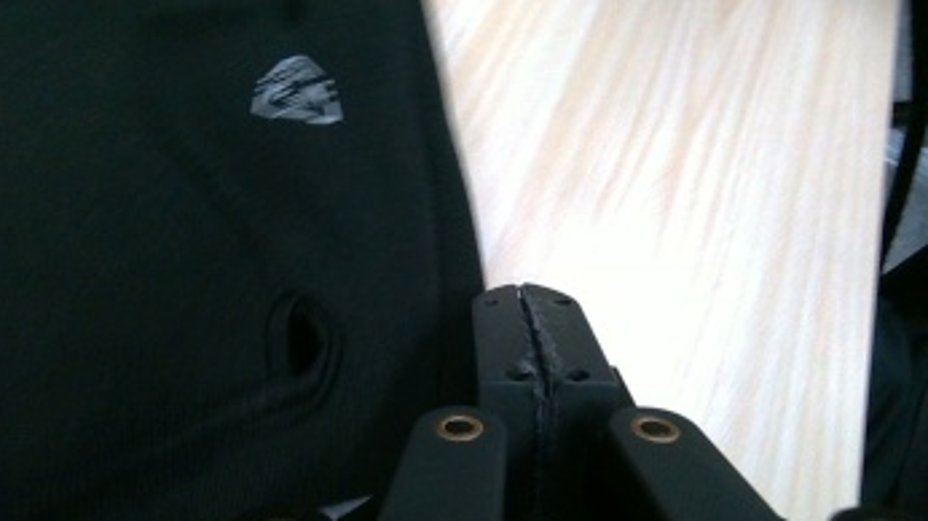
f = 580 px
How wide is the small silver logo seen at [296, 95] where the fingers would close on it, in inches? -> 0.6 inches
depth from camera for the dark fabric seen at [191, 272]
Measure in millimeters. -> 99 millimeters
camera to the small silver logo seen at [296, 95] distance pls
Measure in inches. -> 5.0 inches
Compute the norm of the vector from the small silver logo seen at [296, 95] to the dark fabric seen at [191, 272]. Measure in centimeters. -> 5.0 centimeters
